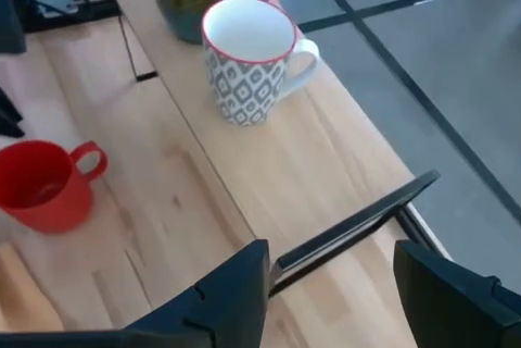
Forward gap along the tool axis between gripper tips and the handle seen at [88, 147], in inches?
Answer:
Approximately 13.2 in.
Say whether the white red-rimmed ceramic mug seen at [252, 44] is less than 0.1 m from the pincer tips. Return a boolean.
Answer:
False
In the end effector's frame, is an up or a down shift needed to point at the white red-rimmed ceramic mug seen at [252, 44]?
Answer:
Shift up.
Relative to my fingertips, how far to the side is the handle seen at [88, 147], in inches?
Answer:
From here, 11.3 in left.
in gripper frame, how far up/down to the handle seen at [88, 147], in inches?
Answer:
It's 1.6 in down in the gripper's frame.
